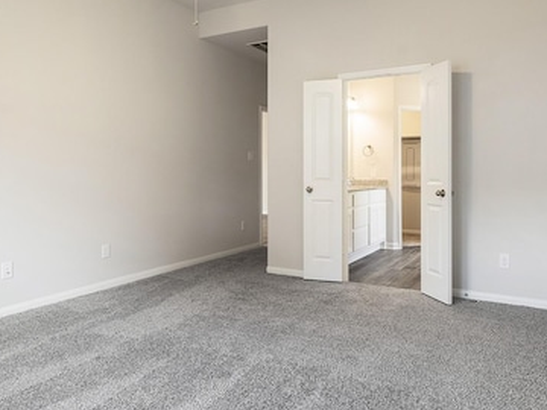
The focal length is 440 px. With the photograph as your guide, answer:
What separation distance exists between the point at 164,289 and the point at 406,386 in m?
2.57

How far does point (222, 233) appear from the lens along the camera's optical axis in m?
5.84

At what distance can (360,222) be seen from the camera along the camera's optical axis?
18.1 feet

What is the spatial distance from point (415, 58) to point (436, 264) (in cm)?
190

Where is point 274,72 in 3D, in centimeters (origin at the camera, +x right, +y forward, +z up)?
(1, 474, 149)

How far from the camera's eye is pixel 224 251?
5881 millimetres

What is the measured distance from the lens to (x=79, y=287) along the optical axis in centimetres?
404

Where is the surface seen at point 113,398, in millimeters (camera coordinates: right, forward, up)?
(-769, 2216, -920)

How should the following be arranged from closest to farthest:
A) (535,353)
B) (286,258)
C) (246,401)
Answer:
1. (246,401)
2. (535,353)
3. (286,258)

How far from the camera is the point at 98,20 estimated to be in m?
4.02

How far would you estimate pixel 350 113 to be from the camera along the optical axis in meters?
6.88

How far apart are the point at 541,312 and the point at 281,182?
264 centimetres

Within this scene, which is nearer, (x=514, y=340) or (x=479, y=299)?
(x=514, y=340)

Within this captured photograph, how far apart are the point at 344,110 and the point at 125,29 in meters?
2.36

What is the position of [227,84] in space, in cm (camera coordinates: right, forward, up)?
(-62, 577, 165)

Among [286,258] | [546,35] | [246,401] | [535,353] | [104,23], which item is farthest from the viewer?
[286,258]

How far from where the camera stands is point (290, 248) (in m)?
4.80

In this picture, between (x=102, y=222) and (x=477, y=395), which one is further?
(x=102, y=222)

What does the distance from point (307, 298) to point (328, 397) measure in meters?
1.71

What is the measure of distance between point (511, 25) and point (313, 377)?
3233 mm

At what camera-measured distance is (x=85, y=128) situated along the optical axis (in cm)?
399

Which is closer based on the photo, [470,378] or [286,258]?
[470,378]

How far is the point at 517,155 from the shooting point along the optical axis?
11.8ft
